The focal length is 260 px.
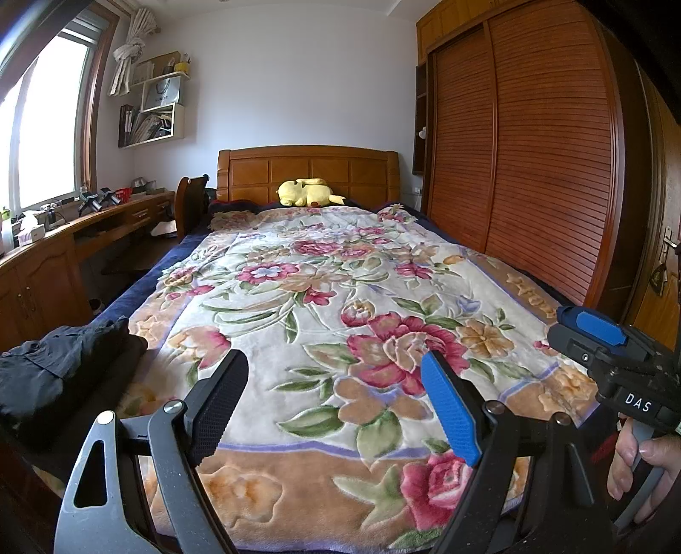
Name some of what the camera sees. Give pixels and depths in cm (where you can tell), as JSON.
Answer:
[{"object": "slatted wooden wardrobe", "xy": [531, 162], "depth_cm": 74.5}, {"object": "wooden headboard", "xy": [308, 170], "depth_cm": 182.5}, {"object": "chair", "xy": [191, 204], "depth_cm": 127.6}, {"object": "yellow plush toy", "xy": [307, 193], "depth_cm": 170.5}, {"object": "large floral blanket", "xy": [323, 272], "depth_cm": 86.3}, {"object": "long desk", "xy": [85, 222]}]

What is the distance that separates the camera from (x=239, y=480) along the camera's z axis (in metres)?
0.231

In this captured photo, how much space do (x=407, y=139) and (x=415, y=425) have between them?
2176 mm

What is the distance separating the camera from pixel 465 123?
1.134 metres

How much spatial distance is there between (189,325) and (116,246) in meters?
1.193

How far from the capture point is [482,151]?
1.049 meters

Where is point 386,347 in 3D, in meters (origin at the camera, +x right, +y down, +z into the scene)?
(0.107, 0.125, 0.523)

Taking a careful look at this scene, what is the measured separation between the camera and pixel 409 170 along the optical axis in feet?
6.582

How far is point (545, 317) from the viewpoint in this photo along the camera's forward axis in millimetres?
558

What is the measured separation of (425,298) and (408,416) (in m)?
0.415

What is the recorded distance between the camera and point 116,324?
1.194 feet

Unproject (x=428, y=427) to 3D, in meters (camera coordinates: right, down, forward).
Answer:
(0.140, 0.208, 0.330)

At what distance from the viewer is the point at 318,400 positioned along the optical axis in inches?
15.23

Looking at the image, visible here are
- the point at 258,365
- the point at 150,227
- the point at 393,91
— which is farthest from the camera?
the point at 393,91

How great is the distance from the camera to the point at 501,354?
483 mm

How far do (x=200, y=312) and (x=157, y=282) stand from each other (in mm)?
290

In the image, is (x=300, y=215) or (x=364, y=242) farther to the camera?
(x=300, y=215)
